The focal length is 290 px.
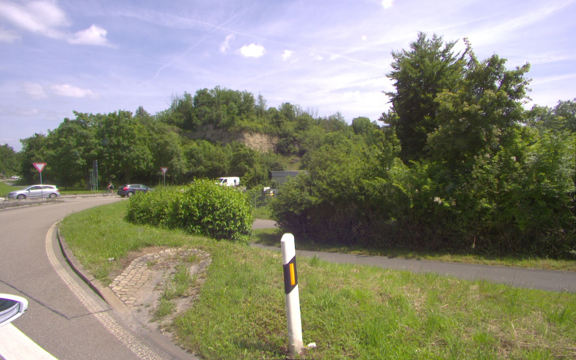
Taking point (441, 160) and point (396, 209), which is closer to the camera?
point (396, 209)

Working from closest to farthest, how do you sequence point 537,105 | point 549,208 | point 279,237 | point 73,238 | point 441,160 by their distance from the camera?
point 73,238 < point 549,208 < point 537,105 < point 441,160 < point 279,237

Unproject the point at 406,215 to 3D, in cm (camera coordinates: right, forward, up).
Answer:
(466, 1158, -114)

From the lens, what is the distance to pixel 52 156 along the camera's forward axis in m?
45.0

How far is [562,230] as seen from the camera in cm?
871

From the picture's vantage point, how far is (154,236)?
6701 mm

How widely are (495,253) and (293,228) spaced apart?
859cm

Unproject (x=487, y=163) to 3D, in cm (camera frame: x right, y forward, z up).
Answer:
(707, 1046, 75)

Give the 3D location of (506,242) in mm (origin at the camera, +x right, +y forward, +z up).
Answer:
(6997, 9462, -1769)

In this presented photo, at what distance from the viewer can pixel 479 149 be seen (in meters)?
11.1

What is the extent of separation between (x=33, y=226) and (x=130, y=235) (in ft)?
23.2

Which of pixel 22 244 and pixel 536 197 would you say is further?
pixel 536 197

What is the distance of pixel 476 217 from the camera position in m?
10.0

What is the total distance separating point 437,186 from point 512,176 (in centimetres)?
226

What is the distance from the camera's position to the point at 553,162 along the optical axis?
974cm

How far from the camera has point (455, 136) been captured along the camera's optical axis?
12155 millimetres

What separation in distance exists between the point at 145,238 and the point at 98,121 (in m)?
52.5

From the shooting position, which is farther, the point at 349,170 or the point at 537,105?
the point at 349,170

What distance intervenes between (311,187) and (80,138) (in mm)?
46270

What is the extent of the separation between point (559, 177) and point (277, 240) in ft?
37.0

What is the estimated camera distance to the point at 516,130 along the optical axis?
1130 centimetres

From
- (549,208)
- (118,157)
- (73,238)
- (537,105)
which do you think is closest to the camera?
(73,238)

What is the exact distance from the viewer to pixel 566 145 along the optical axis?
879cm
